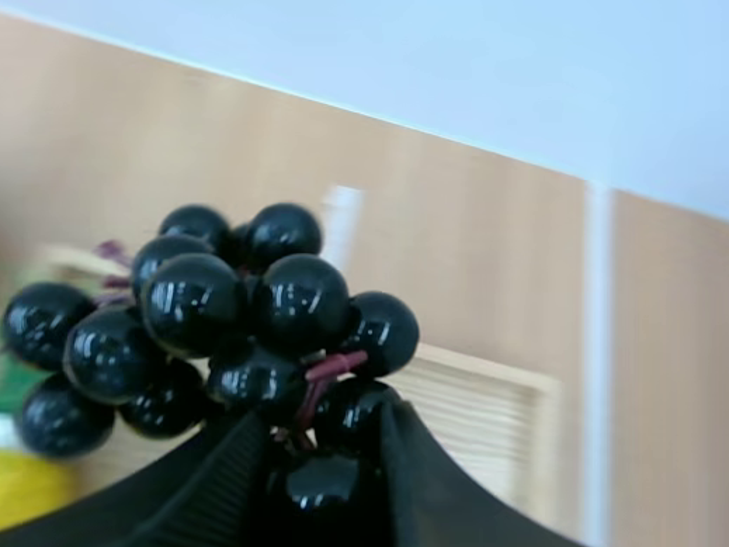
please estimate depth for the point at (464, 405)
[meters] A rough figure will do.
roughly 0.28 m
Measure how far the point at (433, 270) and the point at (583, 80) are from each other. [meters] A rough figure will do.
roughly 0.13 m
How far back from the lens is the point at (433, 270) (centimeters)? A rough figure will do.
roughly 32 cm
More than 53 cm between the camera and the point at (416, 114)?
no
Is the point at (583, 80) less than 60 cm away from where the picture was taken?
yes
